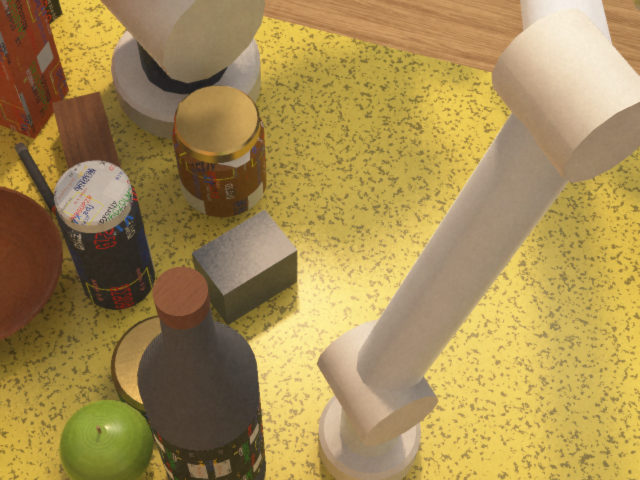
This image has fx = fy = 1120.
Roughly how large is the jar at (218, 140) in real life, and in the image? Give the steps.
Real size ≈ 11.5 cm
Endpoints: (213, 86), (226, 216)
Size in the image = √((226 − 213)² + (216 − 86)²) = 131 px
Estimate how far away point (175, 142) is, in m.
0.92
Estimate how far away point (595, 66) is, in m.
0.54
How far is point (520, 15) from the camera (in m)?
2.00
